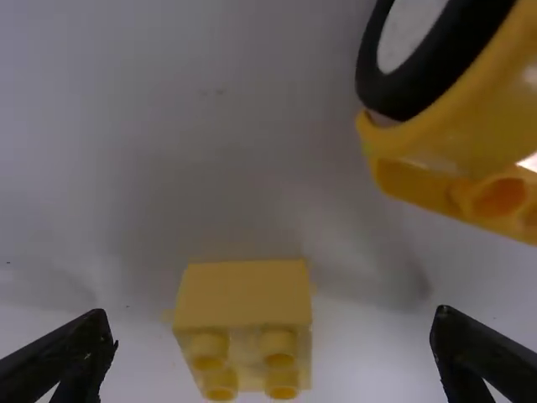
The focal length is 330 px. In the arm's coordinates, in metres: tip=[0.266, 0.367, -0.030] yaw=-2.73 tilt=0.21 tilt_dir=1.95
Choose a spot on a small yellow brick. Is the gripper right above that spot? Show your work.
Small yellow brick: pixel (244, 295)
Going straight down, the gripper lands at: (271, 326)
Offset right in the image ≈ -0.006 m
Offset up in the image ≈ 0.020 m
Image right, in the arm's axes = (cos(yaw), sin(yaw)) = (cos(-2.73), sin(-2.73)) = (-0.916, -0.400)
Image up, in the arm's axes = (-sin(yaw), cos(yaw)) = (0.400, -0.916)
Move = offset right · image right + offset up · image up = -0.006 · (-0.916, -0.400) + 0.020 · (0.400, -0.916) = (0.013, -0.016) m
Target = tip + move = (0.266, 0.367) + (0.013, -0.016) = (0.279, 0.351) m
Length of the move = √(0.013² + (-0.016)²) = 0.021 m
Lined up (within 0.02 m)? 0.021 ≥ 0.02, so no
